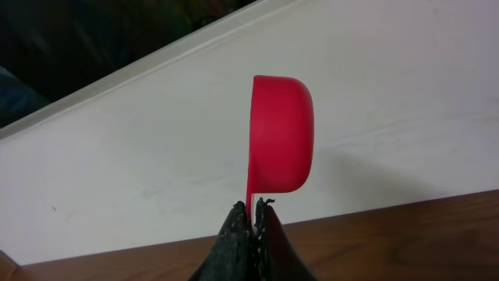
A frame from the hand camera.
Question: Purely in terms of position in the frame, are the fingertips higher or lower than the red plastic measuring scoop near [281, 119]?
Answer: lower

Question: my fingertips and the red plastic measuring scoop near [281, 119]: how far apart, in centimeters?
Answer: 4.4 centimetres

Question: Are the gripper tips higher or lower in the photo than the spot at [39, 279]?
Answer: higher

